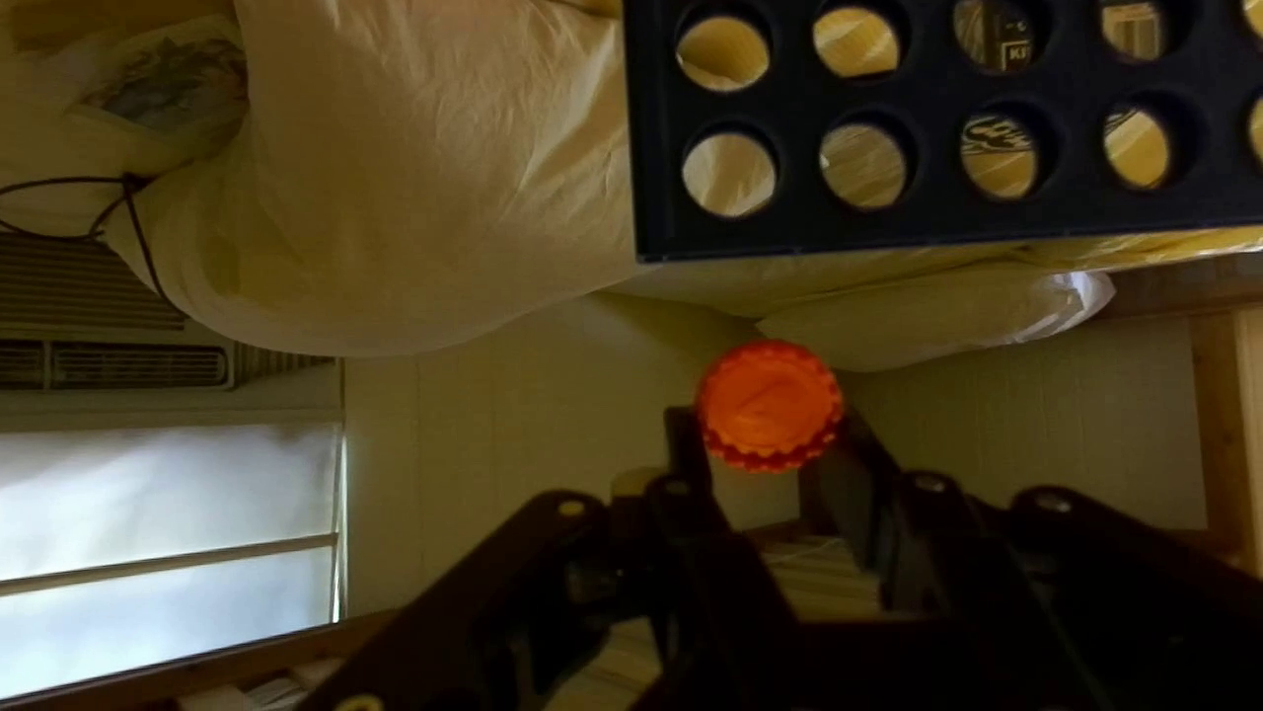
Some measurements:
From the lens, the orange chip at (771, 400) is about 16.1 centimetres away.
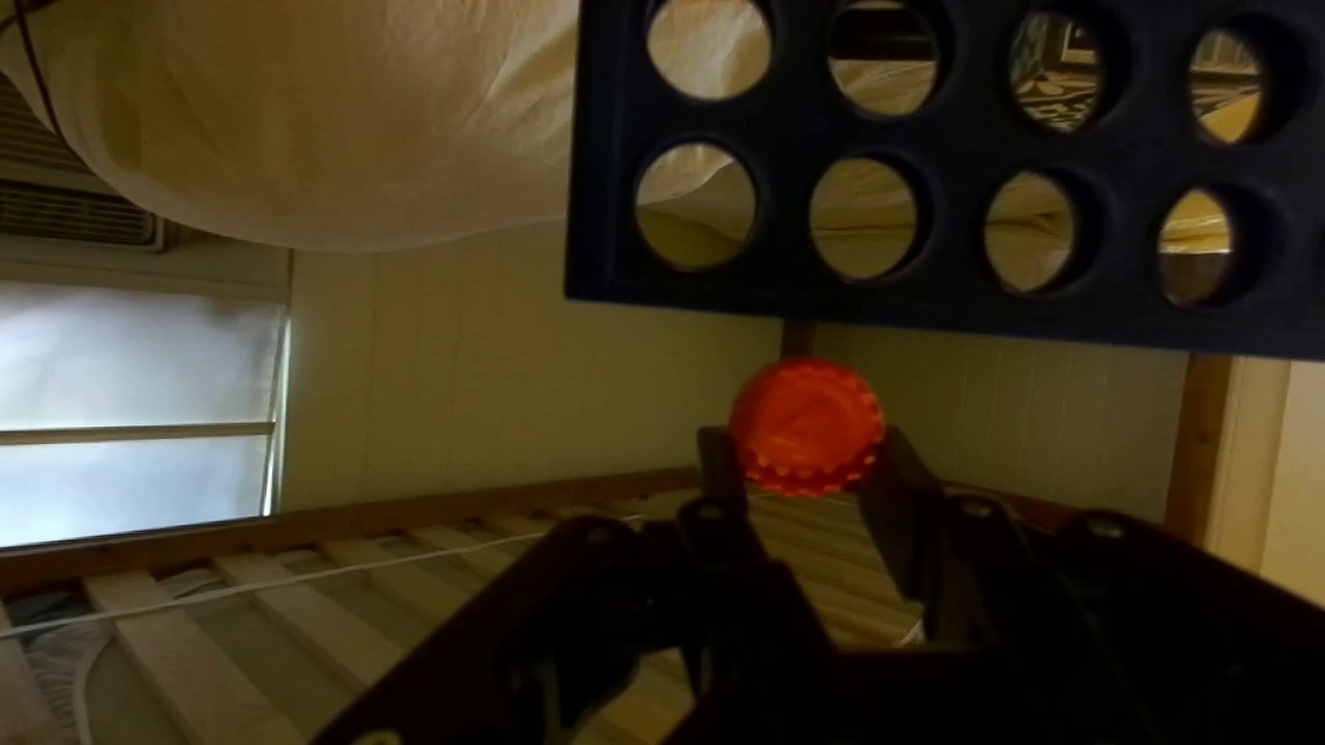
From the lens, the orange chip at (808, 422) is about 16.0 centimetres away.
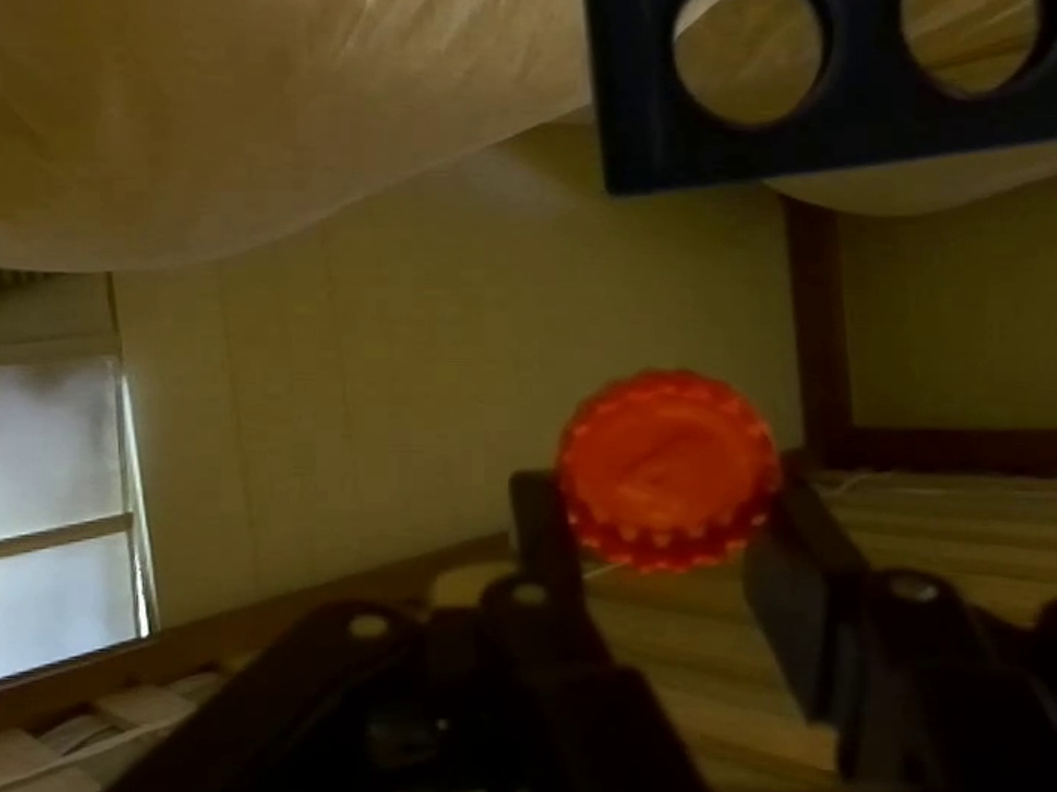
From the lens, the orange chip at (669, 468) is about 16.1 centimetres away.
